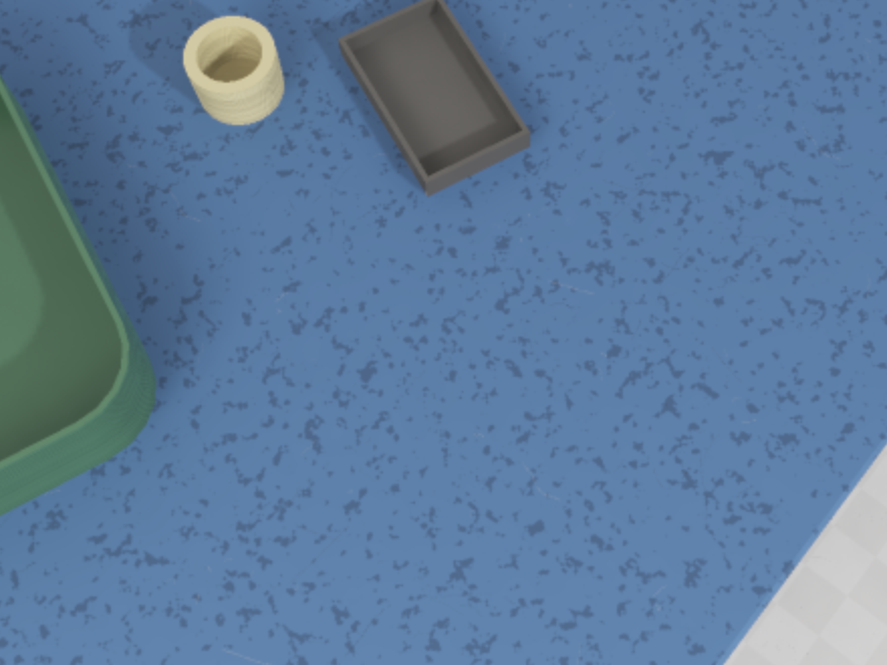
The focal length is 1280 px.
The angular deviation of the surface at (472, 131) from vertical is 90°.
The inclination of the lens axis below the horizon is 67°.
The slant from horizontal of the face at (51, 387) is 0°.
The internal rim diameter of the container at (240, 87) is 1 inch.
